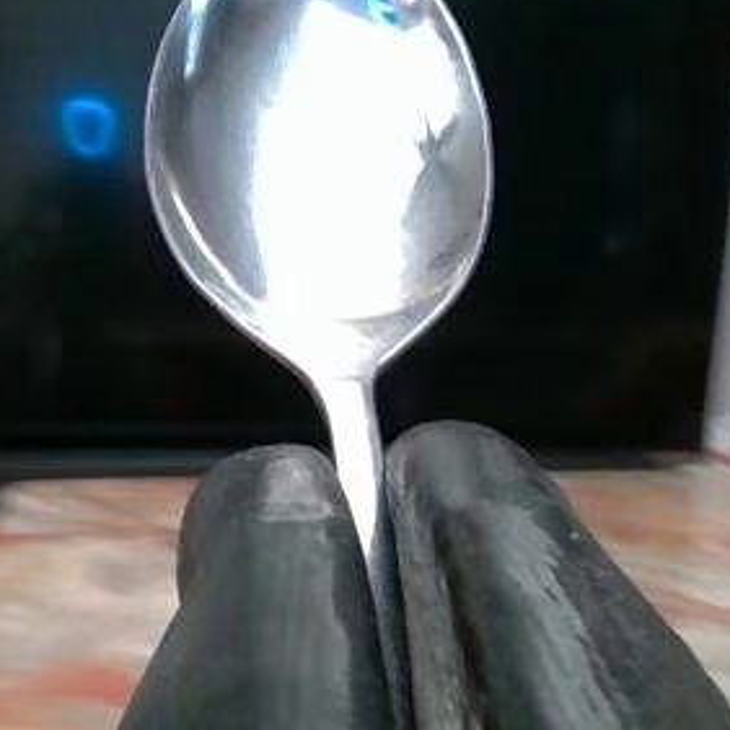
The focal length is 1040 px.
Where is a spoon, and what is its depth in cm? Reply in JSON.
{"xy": [324, 128], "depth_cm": 11.8}
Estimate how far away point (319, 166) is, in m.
0.119
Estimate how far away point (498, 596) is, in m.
0.067
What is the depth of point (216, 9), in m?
0.116
